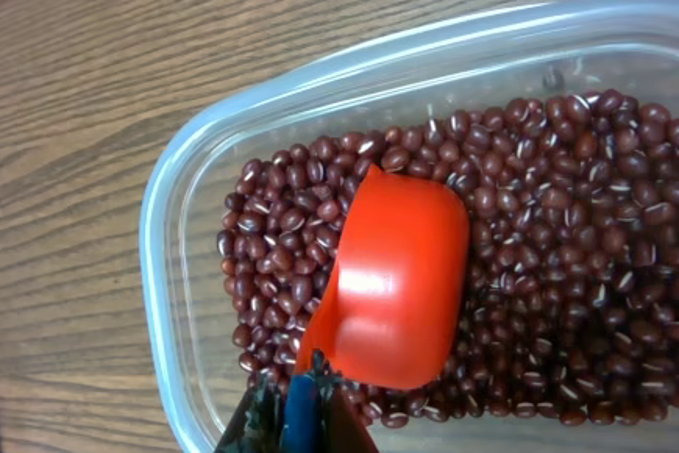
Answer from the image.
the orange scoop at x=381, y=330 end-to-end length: 5.8 cm
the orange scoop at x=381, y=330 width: 3.7 cm
